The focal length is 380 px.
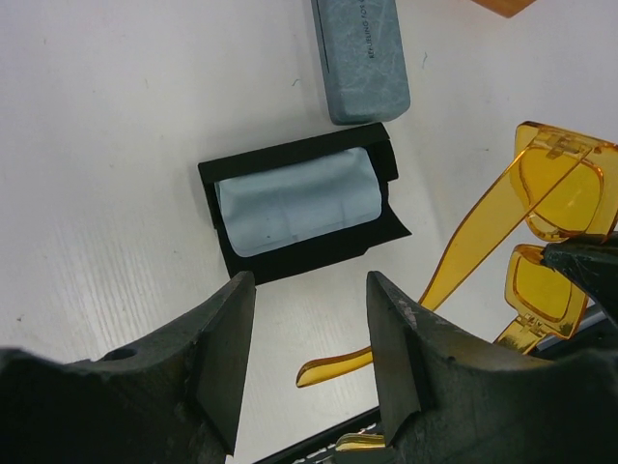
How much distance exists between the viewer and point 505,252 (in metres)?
0.398

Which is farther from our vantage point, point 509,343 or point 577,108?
point 577,108

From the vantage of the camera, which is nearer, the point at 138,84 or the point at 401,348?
the point at 401,348

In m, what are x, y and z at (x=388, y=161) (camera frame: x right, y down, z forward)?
(0.064, -0.061, 0.330)

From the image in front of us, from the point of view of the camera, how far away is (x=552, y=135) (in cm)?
14.2

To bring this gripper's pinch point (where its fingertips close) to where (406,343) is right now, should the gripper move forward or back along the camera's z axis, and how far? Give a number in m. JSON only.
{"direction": "back", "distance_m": 0.066}

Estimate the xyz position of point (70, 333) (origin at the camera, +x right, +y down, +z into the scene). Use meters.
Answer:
(-0.182, 0.076, 0.278)

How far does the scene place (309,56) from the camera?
1.100 ft

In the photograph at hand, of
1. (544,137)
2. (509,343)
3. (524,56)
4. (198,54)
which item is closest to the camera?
(544,137)

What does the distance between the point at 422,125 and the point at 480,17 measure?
139mm

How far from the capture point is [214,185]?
295mm

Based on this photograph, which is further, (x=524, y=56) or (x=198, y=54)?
(x=524, y=56)

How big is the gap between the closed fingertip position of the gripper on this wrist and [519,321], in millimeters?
162

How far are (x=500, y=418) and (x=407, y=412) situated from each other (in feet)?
0.128

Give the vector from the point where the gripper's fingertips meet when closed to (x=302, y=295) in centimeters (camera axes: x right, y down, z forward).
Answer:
(-0.8, 3.7, 18.2)

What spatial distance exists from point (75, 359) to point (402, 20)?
409mm

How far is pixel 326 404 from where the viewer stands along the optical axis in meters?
0.337

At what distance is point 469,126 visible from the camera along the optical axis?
38.5 cm

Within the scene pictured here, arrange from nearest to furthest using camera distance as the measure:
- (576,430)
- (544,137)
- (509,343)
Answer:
(576,430) < (544,137) < (509,343)

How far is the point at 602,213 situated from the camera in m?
0.153

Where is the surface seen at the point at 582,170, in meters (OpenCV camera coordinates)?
(0.103, -0.023, 0.143)

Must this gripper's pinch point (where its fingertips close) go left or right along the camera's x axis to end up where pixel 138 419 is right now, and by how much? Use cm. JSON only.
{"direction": "left", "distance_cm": 2.3}

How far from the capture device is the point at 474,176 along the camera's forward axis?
1.267 feet

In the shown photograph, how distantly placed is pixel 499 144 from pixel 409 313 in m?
0.361

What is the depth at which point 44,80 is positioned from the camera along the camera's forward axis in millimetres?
275

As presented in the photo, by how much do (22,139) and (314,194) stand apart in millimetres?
221

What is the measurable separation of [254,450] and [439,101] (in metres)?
0.367
